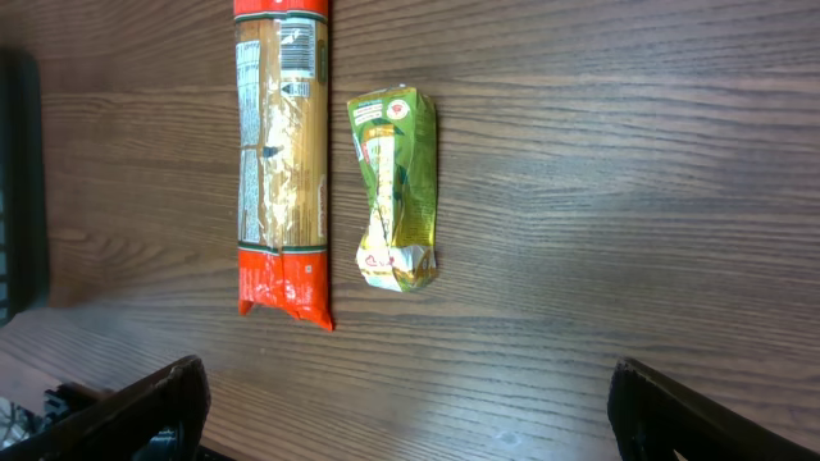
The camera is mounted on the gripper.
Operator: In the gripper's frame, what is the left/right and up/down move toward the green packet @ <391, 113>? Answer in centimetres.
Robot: left by 1.1 cm / up by 2.6 cm
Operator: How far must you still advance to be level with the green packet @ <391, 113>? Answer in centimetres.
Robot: 21.0 cm
